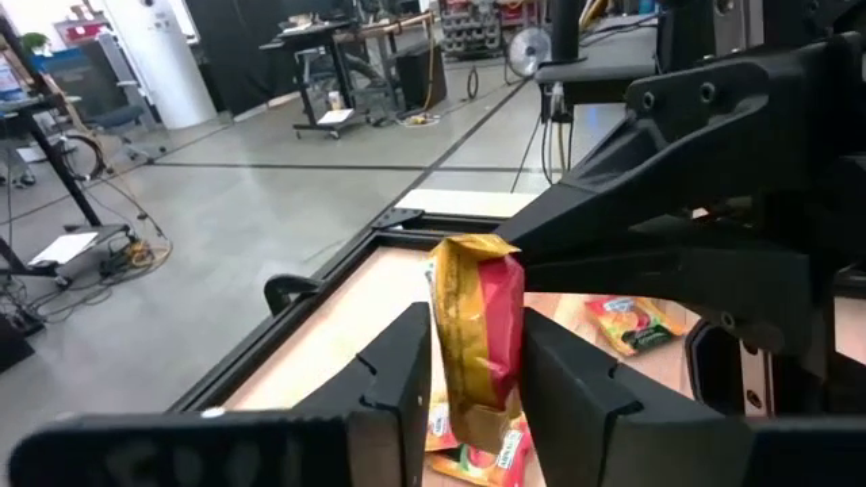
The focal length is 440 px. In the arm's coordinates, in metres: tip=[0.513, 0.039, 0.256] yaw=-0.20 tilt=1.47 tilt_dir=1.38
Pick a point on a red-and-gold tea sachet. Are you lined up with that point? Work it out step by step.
Red-and-gold tea sachet: pixel (476, 305)
Where the gripper would land if lowered straight down: (477, 323)
Gap right in the picture ≈ 0.000 m
Gap up in the picture ≈ -0.014 m (measured in the arm's xy plane; from this camera angle, the point appears above the landing spot)
Picture right, in the arm's axes = (cos(yaw), sin(yaw)) = (cos(-0.20), sin(-0.20)) = (0.980, -0.199)
Picture up, in the arm's axes = (-sin(yaw), cos(yaw)) = (0.199, 0.980)
Move = gap right · picture right + gap up · picture up = 0.000 · (0.980, -0.199) + (-0.014) · (0.199, 0.980) = (-0.003, -0.014) m
Target = tip + move = (0.513, 0.039) + (-0.003, -0.014) = (0.510, 0.025) m
Distance to move = √((-0.003)² + (-0.014)²) = 0.014 m
Lined up (within 0.02 m)? 0.014 < 0.02, so yes
